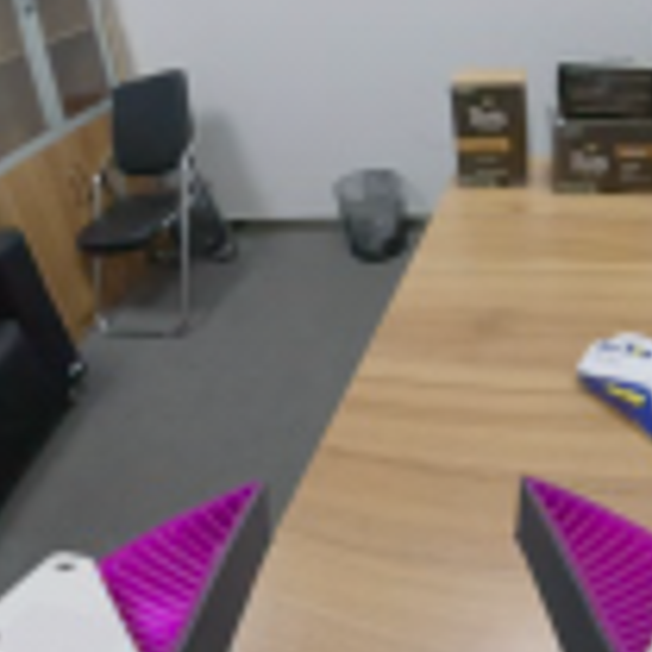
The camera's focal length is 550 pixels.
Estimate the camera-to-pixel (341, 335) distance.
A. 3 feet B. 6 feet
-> B. 6 feet
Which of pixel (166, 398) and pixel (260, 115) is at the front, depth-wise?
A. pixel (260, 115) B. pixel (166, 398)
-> B. pixel (166, 398)
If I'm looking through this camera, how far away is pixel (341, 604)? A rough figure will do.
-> 1 foot
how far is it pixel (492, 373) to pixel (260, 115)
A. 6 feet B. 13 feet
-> A. 6 feet
